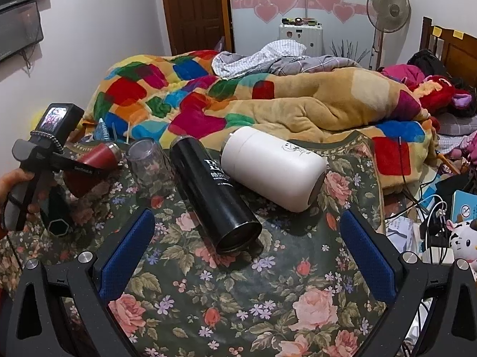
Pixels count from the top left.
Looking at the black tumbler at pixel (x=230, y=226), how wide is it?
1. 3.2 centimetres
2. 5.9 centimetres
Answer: 2
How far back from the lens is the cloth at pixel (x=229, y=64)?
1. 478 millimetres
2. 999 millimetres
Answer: 2
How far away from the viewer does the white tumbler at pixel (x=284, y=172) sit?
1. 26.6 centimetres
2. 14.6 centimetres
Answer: 1
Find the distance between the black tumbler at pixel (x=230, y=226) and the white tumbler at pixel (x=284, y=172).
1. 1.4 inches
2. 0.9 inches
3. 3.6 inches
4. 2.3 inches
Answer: 3
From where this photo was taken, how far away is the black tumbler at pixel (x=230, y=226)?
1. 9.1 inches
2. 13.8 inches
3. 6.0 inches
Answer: 1
